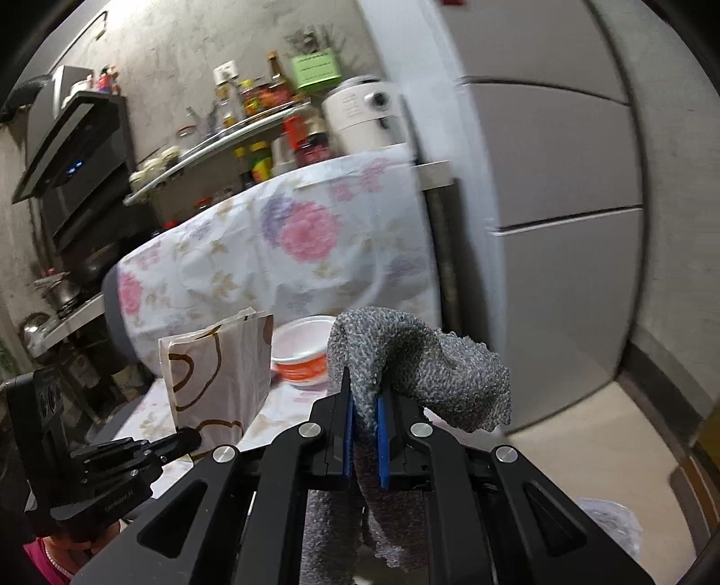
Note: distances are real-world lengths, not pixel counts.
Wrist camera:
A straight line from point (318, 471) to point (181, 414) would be 6.6 inches long.
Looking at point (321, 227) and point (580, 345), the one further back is point (580, 345).
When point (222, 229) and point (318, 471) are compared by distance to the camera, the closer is point (318, 471).
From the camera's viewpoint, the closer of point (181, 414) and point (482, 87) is point (181, 414).
